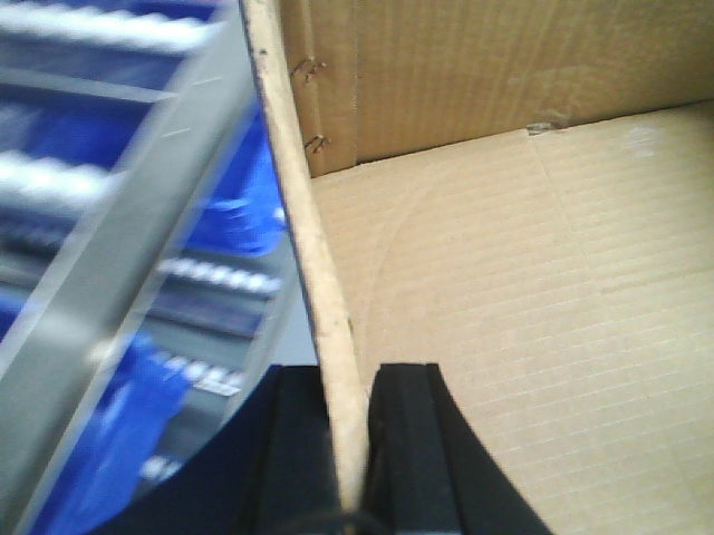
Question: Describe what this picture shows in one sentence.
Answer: A black gripper is at the edge of an open, empty-looking cardboard box, with blurry blue plastic containers and grey metal framing with white rollers off to the left.

Question: Depth check: is the spot at (635, 439) in front of the spot at (504, 144) from the camera's point of view? Yes or no?
Answer: yes

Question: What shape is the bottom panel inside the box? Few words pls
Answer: Flat and rectangular, partly cropped

Question: Please tell me the depth of the carton at (536, 336) as seen from the camera. Report lengths in m. No need to be exact.
Answer: 0.28

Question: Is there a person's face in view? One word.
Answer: No

Question: Where along the depth axis is the spot at (664, 217), counting from the camera (m)? No need to be exact.
Answer: 0.32

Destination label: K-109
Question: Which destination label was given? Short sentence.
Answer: The destination label is K-109.

Question: When you look at this photo, can you tell me which of the two, the spot at (657, 381) or the spot at (104, 320), is positioned farther away from the camera that took it?
Answer: spot at (104, 320)

